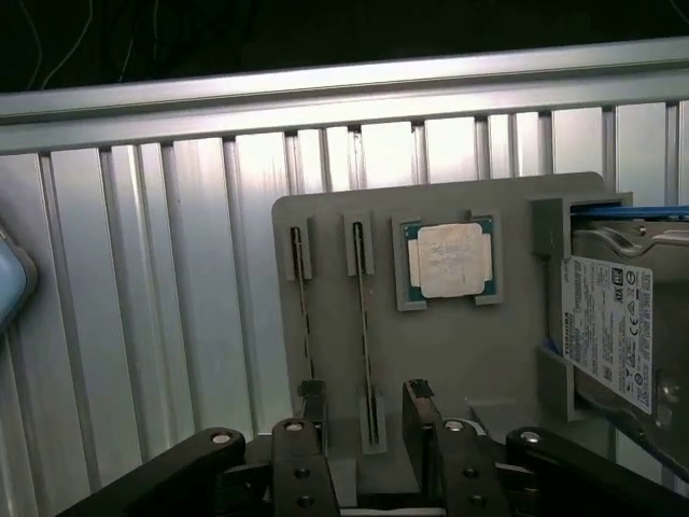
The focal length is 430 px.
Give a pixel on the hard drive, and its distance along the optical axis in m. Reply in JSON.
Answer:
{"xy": [607, 322], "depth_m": 0.196}

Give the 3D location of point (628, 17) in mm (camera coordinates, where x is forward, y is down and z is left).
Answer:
(1012, -594, -687)

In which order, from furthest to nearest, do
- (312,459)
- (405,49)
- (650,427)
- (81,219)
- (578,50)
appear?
(405,49), (81,219), (578,50), (650,427), (312,459)

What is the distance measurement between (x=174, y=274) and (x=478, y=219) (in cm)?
19.4

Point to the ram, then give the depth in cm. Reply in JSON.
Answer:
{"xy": [366, 322], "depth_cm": 25.7}

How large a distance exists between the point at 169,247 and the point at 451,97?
202 millimetres

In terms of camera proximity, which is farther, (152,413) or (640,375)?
(152,413)

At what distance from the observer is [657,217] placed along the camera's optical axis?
17.1 cm

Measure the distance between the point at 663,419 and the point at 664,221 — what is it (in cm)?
7.8

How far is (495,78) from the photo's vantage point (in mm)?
256

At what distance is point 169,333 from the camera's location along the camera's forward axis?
279 millimetres

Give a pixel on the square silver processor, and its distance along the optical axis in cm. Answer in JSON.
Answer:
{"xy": [448, 261], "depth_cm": 24.6}

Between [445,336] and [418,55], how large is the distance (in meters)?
0.943

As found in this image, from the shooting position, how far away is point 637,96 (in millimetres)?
257

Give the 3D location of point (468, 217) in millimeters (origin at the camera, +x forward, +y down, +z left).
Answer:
(251, -28, -74)

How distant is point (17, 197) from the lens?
0.895 ft

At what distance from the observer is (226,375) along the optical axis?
0.280 meters

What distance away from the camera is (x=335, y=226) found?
0.846ft

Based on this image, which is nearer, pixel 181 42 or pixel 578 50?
pixel 578 50

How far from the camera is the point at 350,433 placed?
0.882 ft
